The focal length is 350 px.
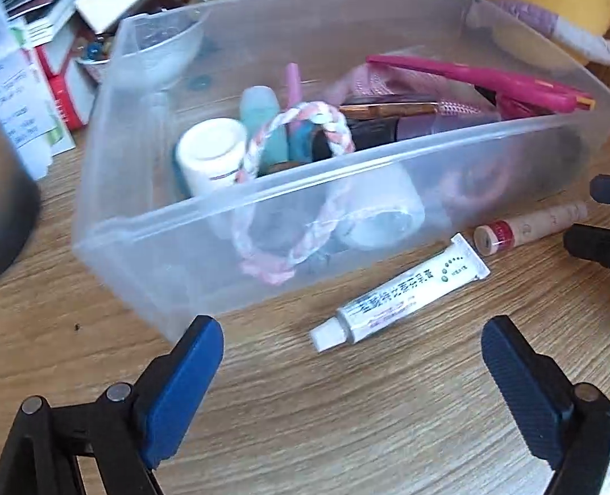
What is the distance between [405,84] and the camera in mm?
186

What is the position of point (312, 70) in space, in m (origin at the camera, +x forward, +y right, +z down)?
(0.224, 0.003, -0.123)

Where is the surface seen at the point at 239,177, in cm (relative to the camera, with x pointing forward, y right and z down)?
(12.5, -2.5, -2.5)

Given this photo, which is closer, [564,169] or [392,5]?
[564,169]

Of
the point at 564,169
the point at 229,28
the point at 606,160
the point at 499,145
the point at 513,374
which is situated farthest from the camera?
the point at 606,160

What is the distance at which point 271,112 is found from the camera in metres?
0.19

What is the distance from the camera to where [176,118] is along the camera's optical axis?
8.32 inches

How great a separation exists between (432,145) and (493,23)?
19.4 cm

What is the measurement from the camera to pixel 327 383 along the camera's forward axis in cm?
13.0

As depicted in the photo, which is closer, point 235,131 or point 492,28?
point 235,131

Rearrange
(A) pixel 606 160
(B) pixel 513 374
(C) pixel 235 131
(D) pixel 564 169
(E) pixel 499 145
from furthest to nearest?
(A) pixel 606 160, (D) pixel 564 169, (C) pixel 235 131, (E) pixel 499 145, (B) pixel 513 374

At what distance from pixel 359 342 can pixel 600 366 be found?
0.412ft

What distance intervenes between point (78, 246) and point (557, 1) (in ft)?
1.18

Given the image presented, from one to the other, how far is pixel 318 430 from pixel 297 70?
20.9 centimetres

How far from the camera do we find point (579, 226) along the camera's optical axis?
132 millimetres

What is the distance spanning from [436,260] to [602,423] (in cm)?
10.3

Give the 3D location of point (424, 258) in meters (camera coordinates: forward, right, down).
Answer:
(0.159, 0.056, 0.006)

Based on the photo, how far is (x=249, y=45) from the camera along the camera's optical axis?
0.19m

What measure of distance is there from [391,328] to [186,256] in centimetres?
8.9

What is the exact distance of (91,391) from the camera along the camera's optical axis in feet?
0.41

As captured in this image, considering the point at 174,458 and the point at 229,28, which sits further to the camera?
the point at 229,28

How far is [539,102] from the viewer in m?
0.11

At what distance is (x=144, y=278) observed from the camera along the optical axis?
0.314 ft
